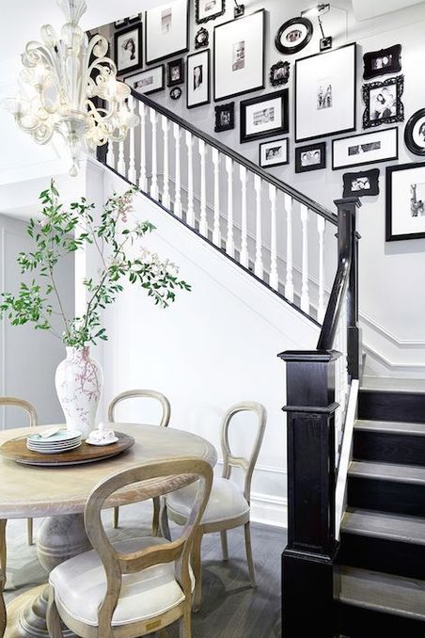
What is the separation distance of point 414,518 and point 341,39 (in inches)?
150

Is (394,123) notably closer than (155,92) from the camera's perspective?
Yes

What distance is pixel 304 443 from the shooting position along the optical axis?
1907 mm

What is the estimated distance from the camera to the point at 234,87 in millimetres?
4536

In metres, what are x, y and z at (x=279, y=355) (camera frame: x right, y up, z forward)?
(0.28, -0.15, 1.97)

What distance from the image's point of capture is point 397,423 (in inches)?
106

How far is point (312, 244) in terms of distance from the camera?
402 cm

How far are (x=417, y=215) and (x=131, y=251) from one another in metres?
2.33

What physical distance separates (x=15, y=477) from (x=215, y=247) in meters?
2.24

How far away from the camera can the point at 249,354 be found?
11.2ft

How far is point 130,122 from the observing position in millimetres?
2904

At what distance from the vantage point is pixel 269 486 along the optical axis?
3361mm

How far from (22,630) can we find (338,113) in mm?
4152

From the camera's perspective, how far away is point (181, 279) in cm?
366

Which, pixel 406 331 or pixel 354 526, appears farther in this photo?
pixel 406 331

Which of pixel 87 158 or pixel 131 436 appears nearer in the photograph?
pixel 131 436

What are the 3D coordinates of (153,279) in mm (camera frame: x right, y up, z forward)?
(-485, 322, 3859)

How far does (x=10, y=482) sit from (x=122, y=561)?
1.79 ft

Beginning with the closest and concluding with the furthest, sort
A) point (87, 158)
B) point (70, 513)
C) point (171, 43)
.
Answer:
point (70, 513)
point (87, 158)
point (171, 43)

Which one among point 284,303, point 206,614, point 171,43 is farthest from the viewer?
point 171,43

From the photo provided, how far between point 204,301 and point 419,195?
1900 millimetres

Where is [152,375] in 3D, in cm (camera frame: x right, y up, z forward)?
(-48, -46, 380)

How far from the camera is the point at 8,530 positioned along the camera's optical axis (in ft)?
10.5
